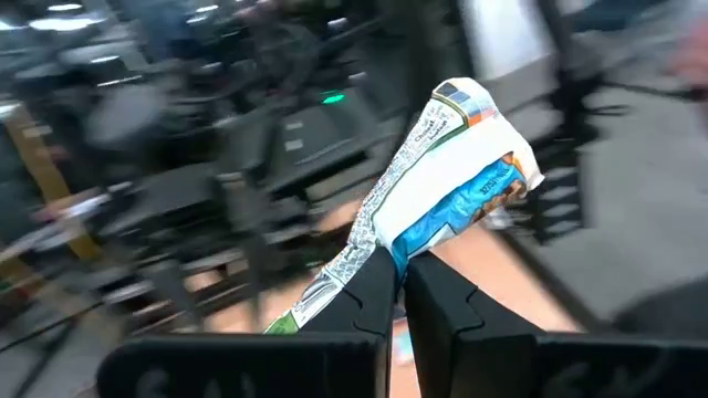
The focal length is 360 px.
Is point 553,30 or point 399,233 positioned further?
point 553,30

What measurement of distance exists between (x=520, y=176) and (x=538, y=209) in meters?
0.67

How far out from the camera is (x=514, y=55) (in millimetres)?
2239

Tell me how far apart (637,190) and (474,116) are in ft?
6.50

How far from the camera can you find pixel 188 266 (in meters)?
0.32

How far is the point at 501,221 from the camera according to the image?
1.934 feet

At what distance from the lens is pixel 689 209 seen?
1454 millimetres

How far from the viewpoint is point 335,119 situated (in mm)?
1136

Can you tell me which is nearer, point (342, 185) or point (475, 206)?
point (475, 206)

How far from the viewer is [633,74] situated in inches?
97.92

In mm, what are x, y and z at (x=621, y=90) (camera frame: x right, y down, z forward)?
(1789, -767, 2401)

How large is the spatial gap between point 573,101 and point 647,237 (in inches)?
46.30

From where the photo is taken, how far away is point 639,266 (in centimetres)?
133.3

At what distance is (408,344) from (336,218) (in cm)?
38.5

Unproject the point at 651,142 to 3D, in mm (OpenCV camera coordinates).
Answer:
(1549, -322, 1867)

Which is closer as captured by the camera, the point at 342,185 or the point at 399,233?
the point at 399,233

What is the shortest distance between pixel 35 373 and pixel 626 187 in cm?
367.2

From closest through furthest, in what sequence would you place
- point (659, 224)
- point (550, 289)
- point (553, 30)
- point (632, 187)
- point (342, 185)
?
point (550, 289), point (553, 30), point (342, 185), point (659, 224), point (632, 187)

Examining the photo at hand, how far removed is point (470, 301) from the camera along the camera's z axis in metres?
0.07

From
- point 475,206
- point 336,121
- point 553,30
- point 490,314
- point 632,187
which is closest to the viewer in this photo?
point 490,314

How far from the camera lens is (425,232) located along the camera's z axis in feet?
0.32

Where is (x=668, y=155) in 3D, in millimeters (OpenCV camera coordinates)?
(1526, -235, 1735)

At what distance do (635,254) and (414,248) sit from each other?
1.68 metres
